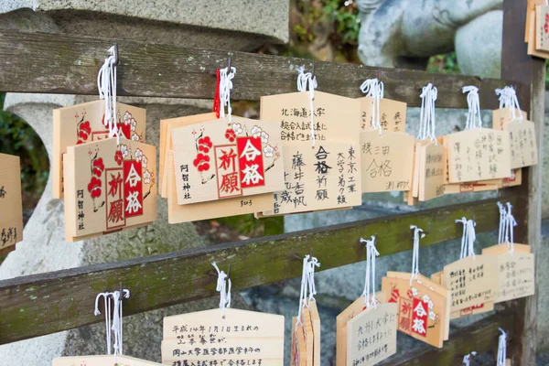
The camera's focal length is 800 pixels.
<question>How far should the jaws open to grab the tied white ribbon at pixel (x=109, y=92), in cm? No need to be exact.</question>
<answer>2</answer>
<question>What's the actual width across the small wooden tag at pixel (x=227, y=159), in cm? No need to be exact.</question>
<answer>13</answer>
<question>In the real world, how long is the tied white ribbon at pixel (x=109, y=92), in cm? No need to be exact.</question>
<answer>11</answer>
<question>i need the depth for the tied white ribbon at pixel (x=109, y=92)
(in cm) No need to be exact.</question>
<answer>96</answer>
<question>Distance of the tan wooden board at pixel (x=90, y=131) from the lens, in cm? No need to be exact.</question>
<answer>95</answer>
